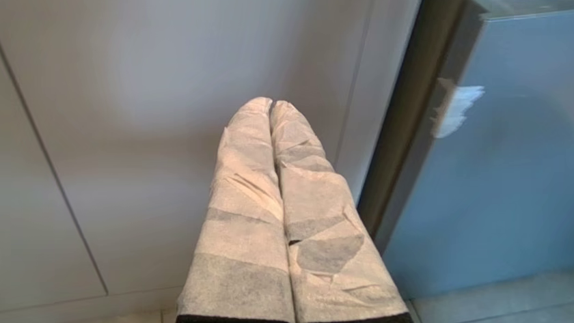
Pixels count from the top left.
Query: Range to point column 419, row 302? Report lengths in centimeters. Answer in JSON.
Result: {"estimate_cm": 115.4}
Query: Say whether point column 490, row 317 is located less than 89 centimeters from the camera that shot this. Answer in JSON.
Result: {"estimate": false}
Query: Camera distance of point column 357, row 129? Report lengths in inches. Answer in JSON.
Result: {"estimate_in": 29.7}
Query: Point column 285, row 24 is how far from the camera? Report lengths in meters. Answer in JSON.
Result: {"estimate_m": 0.562}
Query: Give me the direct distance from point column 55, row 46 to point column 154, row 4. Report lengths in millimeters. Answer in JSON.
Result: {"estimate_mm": 127}
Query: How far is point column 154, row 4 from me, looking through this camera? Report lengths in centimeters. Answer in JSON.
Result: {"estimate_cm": 48.9}
